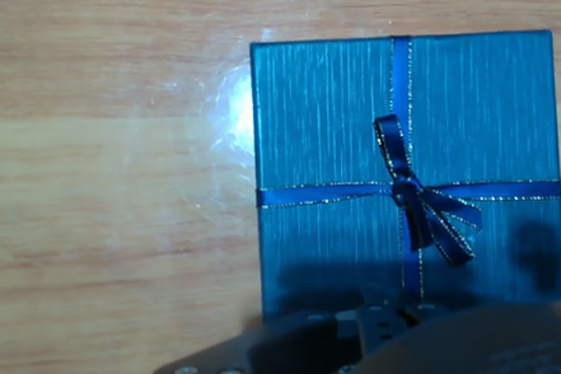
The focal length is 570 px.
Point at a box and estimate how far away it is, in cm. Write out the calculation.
Pixel: (382, 192)
Edges: (257, 180), (559, 166)
Apparent size = √((559 − 257)² + (180 − 166)²) = 302 px
Physical size ≈ 14.7 cm
Distance = focal length × physical size / apparent size = 570 × 14.7 / 302 = 27.7 cm
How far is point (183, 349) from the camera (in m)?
0.35
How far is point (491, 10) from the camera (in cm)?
36.5
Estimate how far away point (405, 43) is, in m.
0.28
